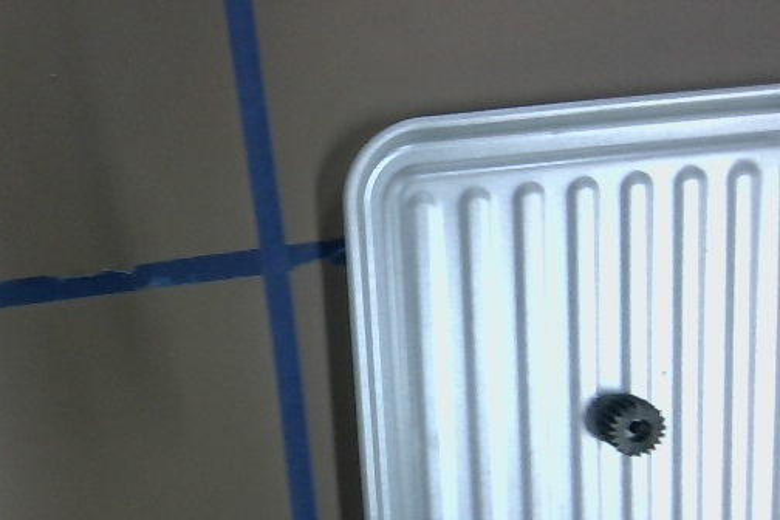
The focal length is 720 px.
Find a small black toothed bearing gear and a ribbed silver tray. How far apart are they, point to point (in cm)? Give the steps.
Small black toothed bearing gear: pixel (622, 421), depth: about 26.9 cm
Ribbed silver tray: pixel (554, 256), depth: about 27.1 cm
Offset in the image plane: about 6.7 cm
Depth offset = 27.1 - 26.9 = 0.2 cm
Distance = sqrt(offset in the image plane^2 + depth offset^2) = sqrt(6.7^2 + 0.2^2) = 6.7 cm
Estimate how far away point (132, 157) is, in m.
0.264
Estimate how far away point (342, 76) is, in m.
0.261
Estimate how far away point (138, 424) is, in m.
0.278
